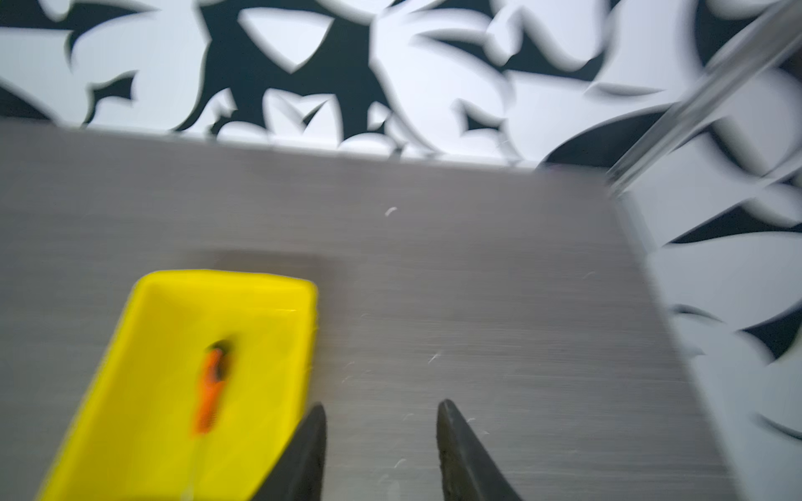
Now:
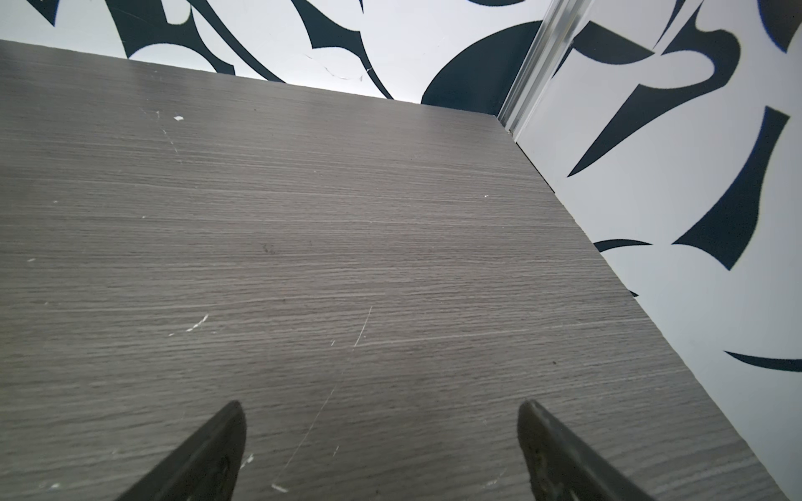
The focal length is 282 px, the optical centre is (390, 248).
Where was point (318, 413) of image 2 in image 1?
[496, 406]
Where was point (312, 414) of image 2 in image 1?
[494, 406]
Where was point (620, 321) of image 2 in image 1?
[672, 381]
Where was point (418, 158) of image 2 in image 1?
[541, 233]
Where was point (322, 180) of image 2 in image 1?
[480, 260]
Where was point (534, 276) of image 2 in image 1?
[616, 341]
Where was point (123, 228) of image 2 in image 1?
[394, 297]
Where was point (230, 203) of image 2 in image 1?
[436, 280]
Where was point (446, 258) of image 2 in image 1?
[558, 324]
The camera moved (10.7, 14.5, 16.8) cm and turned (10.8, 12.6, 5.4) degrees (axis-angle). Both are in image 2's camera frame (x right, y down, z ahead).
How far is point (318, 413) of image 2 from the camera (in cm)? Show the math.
In image 1: (496, 406)
Lens distortion: small, but non-square pixels can throw off triangulation
Estimated depth ~ 13.9 cm
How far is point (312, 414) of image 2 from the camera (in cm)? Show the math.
In image 1: (494, 406)
Lens distortion: small, but non-square pixels can throw off triangulation
Estimated depth ~ 13.8 cm
